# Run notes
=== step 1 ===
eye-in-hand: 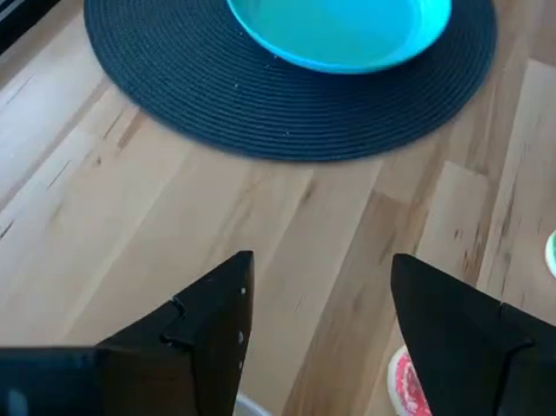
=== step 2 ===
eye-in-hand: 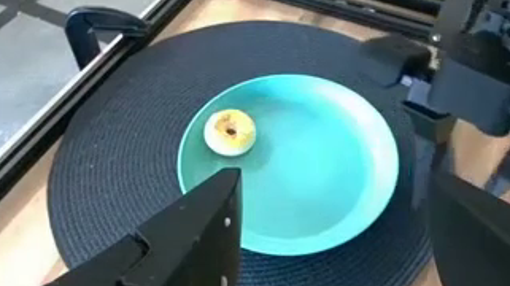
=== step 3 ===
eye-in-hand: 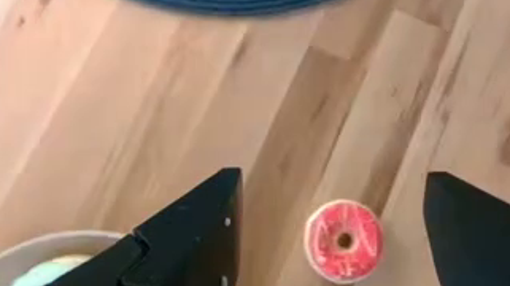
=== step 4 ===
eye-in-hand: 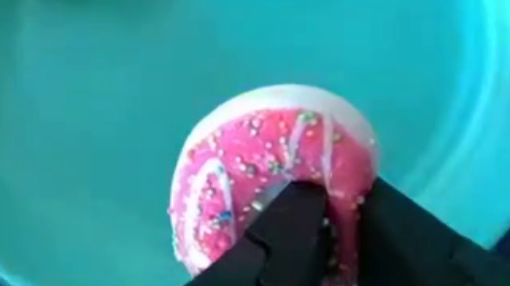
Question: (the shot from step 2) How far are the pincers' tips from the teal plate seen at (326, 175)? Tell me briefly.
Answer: The fingertips are 382 mm from the teal plate seen at (326, 175).

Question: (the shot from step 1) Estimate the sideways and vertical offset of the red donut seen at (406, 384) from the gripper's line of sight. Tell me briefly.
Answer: That's 52 mm to the right and 113 mm down.

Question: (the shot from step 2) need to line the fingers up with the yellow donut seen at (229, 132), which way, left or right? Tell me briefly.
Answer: Should be left.

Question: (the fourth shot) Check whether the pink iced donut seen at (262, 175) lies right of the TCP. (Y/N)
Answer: N

